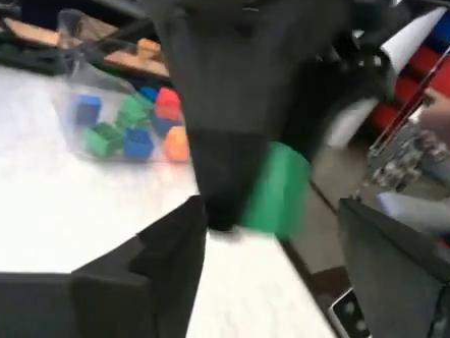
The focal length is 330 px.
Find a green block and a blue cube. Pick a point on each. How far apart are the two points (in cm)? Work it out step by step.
Green block: pixel (104, 137), depth ≈ 35.1 cm
Blue cube: pixel (88, 104), depth ≈ 33.1 cm
Difference across the image ≈ 3.4 cm
Depth difference = 35.1 − 33.1 = 2.0 cm
Distance = √(difference across the image² + depth difference²) = √(3.4² + 2.0²) = 3.9 cm
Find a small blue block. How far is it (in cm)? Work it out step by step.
Pixel: (137, 143)
Edge pixels: (124, 144), (153, 144)
Span in the image = 153 − 124 = 29 px
True span ≈ 3.2 cm
Depth = focal length × true span ÷ span in the image = 330 × 3.2 ÷ 29 = 36.4 cm
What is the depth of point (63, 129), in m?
0.371
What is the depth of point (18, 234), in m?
0.255
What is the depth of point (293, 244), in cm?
39.8
